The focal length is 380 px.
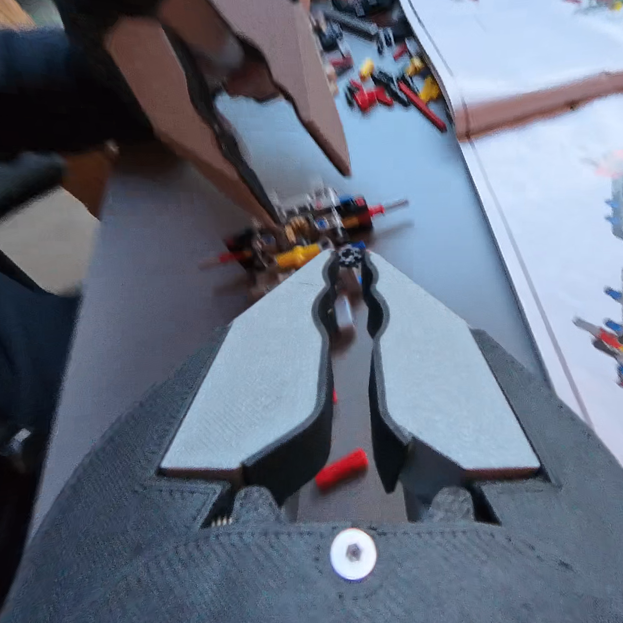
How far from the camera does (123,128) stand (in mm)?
361

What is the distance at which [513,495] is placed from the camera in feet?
0.19

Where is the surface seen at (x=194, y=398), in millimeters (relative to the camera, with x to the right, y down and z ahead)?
(-22, 17, 81)

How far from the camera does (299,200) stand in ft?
0.86

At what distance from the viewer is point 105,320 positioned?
0.28 meters

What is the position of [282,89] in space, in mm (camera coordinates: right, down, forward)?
(-10, -87, 146)

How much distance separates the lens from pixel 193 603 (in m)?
0.05

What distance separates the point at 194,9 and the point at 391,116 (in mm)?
152

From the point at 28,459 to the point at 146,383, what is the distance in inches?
4.32

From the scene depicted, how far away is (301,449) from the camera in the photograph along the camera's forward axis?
0.07 metres

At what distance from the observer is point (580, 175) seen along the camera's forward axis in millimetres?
189

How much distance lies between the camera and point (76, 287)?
1510 mm

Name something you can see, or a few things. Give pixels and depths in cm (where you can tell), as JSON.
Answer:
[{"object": "assembly", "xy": [305, 225], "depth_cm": 22.6}, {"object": "small black gear", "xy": [347, 255]}]

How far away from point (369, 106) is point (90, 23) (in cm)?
18.5
